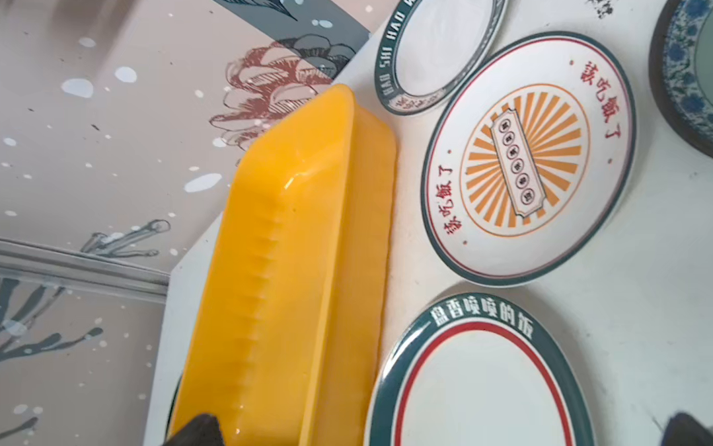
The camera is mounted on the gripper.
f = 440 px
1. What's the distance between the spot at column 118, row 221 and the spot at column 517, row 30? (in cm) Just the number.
71.8
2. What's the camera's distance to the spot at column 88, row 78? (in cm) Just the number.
62.0
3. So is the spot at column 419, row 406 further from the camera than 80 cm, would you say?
no
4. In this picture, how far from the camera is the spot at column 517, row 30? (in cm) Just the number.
35.1
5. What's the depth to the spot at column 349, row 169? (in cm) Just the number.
37.7
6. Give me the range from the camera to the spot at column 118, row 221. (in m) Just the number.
0.829
